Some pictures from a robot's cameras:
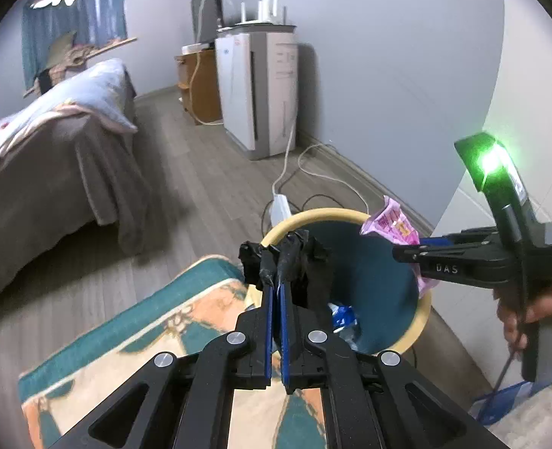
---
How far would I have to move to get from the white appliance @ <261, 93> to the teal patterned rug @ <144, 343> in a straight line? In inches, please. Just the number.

35

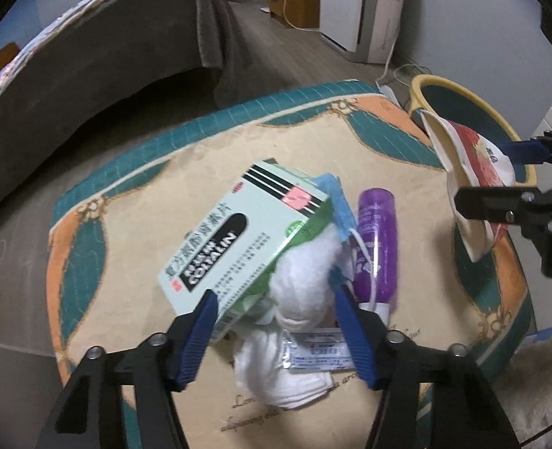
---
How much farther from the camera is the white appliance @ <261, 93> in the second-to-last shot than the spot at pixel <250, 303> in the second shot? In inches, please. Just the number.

27

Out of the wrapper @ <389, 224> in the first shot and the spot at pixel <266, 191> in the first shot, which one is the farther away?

spot at pixel <266, 191> in the first shot

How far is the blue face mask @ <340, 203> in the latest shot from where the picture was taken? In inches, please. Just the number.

7

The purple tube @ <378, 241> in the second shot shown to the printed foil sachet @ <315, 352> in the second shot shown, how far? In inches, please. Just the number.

3

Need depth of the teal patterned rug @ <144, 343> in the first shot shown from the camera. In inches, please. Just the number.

10

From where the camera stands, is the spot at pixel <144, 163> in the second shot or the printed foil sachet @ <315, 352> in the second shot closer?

printed foil sachet @ <315, 352> in the second shot

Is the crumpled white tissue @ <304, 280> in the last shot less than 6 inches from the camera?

yes

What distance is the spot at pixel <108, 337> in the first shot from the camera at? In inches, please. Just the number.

9

